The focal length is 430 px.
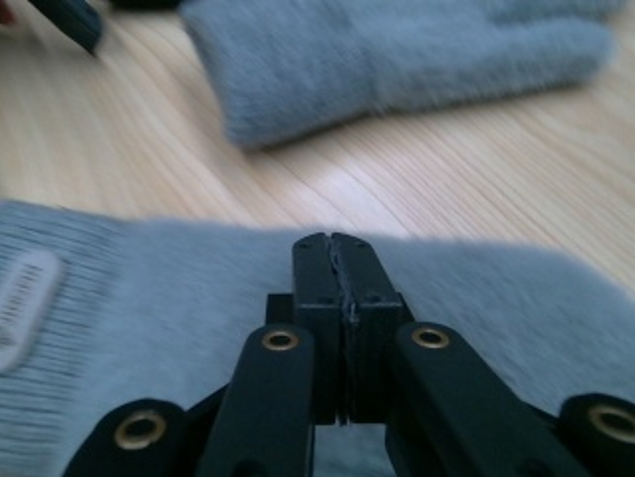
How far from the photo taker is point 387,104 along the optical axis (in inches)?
7.31

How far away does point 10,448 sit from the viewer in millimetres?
124

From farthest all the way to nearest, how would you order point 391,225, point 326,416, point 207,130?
1. point 207,130
2. point 391,225
3. point 326,416

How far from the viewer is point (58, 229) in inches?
6.28

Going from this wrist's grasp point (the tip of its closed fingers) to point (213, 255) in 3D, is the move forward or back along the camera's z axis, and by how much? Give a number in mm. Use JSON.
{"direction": "forward", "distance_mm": 47}

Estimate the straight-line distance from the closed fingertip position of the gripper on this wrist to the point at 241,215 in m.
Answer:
0.068

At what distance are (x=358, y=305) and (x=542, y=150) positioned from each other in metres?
0.150

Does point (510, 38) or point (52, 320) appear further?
point (510, 38)

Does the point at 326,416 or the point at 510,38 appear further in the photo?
the point at 510,38

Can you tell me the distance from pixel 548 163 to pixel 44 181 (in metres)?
0.215

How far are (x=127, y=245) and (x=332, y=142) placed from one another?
9.5 cm

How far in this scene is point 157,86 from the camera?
209 mm

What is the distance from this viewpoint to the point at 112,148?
18.9 centimetres

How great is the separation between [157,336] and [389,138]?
125 mm

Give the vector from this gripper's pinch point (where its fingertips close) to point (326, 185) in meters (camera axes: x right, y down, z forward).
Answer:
(0.002, -0.028, 0.066)

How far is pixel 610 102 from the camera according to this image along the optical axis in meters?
0.202

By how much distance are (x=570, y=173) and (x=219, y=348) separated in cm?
15.5

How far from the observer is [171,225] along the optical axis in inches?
6.58

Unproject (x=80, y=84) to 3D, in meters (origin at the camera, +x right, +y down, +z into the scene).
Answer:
(-0.121, -0.078, 0.211)

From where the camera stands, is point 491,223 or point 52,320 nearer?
point 52,320

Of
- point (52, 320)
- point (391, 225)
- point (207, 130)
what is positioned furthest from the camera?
point (207, 130)

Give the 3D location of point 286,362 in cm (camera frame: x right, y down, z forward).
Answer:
(-0.5, 1.9, 6.5)

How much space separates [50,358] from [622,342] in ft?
0.585

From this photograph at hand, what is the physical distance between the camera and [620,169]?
18.3 cm

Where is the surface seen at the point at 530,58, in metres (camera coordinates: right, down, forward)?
(0.089, -0.075, 0.185)

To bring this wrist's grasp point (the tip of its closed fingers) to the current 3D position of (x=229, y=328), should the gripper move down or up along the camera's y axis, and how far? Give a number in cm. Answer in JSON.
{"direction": "down", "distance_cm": 2.2}

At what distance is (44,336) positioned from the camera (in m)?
0.140
